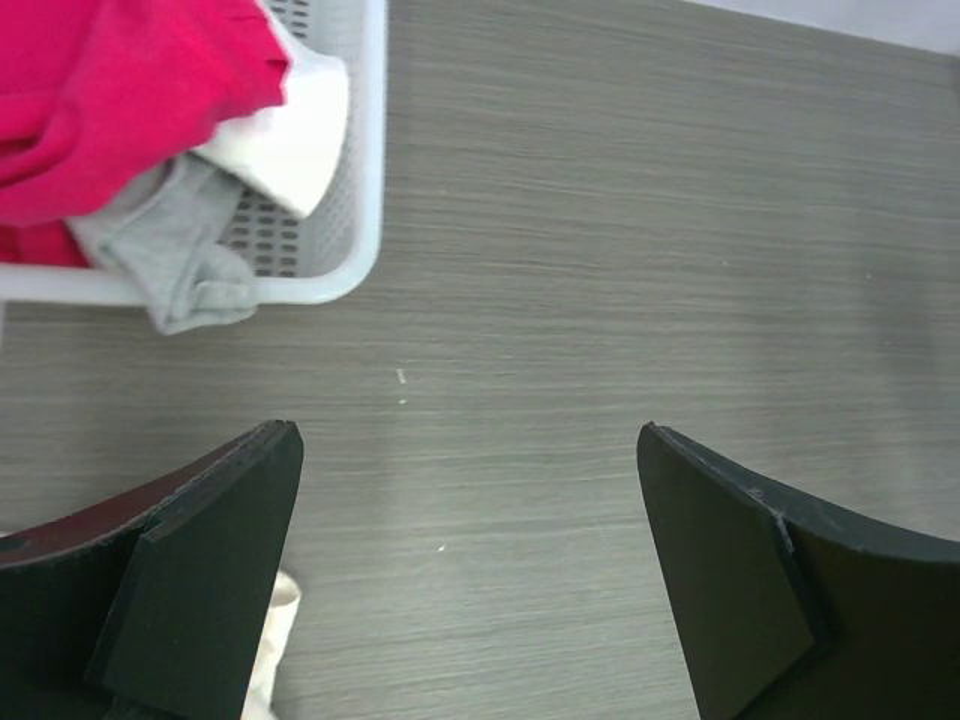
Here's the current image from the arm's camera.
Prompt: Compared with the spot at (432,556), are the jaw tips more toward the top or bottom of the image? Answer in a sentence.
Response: The jaw tips are closer to the top edge than the spot at (432,556).

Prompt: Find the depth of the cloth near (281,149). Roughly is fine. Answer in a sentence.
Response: It's roughly 332 mm from the lens.

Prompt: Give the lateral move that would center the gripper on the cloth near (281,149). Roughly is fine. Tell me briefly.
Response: Around 108 mm left.

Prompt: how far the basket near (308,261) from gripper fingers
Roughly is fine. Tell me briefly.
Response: Estimated at 292 mm.

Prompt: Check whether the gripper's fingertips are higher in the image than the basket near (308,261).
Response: No.

